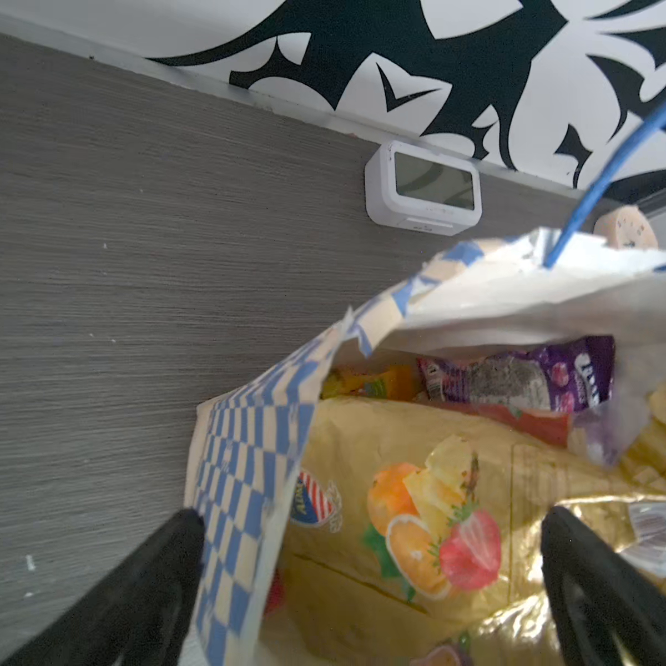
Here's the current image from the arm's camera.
1. Can you estimate how long the white digital clock is? Measure in cm. Reply in plain English.
Around 14.4 cm, longest side.
